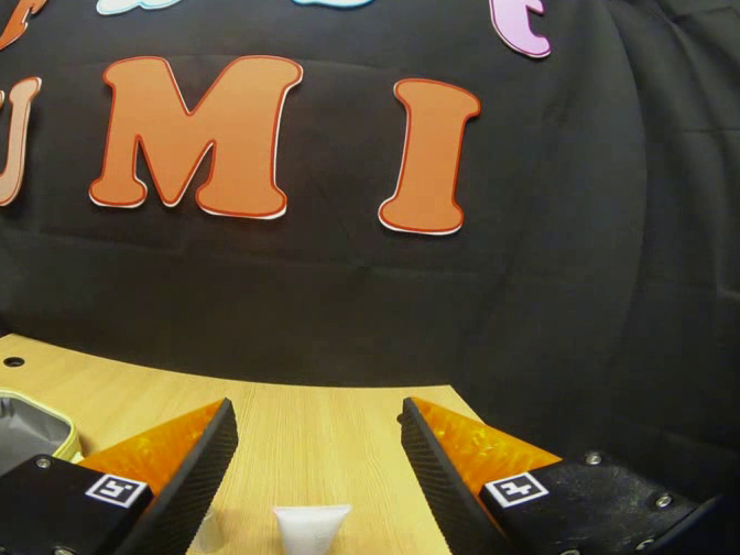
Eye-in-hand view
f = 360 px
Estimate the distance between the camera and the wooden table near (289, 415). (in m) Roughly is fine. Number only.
0.56

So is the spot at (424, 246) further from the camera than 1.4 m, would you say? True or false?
false

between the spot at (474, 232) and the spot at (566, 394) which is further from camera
spot at (566, 394)

